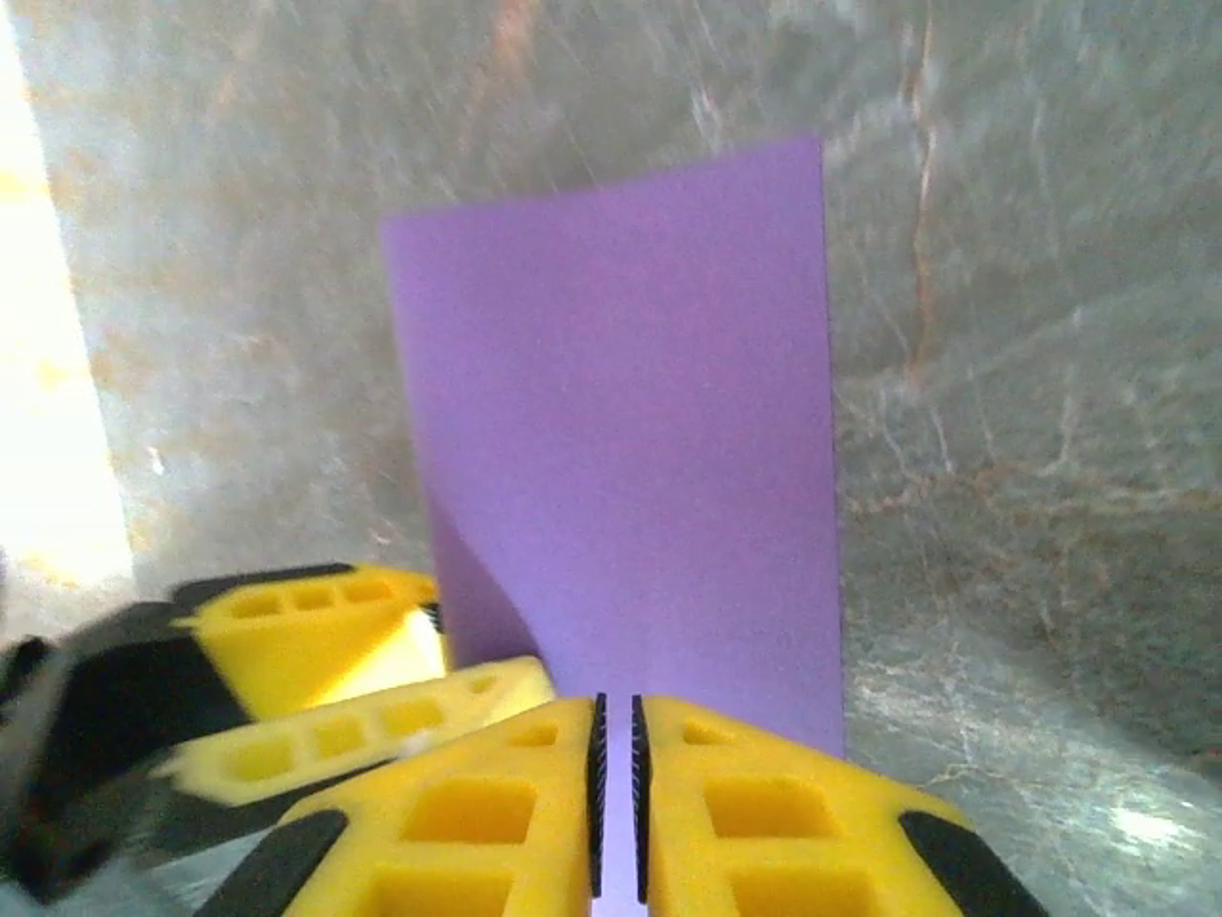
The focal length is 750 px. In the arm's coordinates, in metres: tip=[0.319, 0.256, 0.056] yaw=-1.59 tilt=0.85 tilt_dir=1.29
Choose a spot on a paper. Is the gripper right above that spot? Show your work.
Paper: pixel (631, 383)
Going straight down, the gripper lands at: (802, 631)
Error right in the picture ~ -0.036 m
Error up in the picture ~ 0.035 m
Picture right, in the arm's axes = (cos(yaw), sin(yaw)) = (cos(-1.59), sin(-1.59)) = (-0.019, -1.000)
Picture up, in the arm's axes = (-sin(yaw), cos(yaw)) = (1.000, -0.019)
Move = error right * picture right + error up * picture up = -0.036 * (-0.019, -1.000) + 0.035 * (1.000, -0.019) = (0.036, 0.035) m
Goal = tip + move = (0.319, 0.256) + (0.036, 0.035) = (0.355, 0.291) m
Distance to move = sqrt(0.036**2 + 0.035**2) = 0.050 m
Lined up (within 0.02 m)? 0.050 >= 0.02, so no
